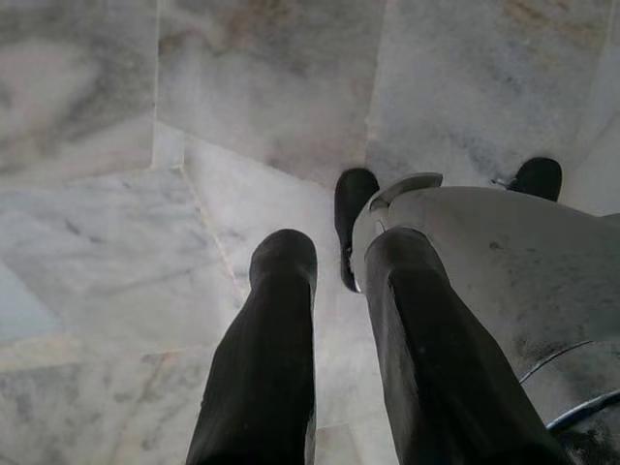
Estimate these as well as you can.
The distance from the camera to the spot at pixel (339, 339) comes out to 661 mm.
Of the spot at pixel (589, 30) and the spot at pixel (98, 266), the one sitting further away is the spot at pixel (98, 266).
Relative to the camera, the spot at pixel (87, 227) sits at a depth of 612 mm.
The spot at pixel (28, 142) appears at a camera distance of 578 mm.
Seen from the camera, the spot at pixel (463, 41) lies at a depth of 540 mm.
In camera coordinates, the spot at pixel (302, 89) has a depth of 557 mm.
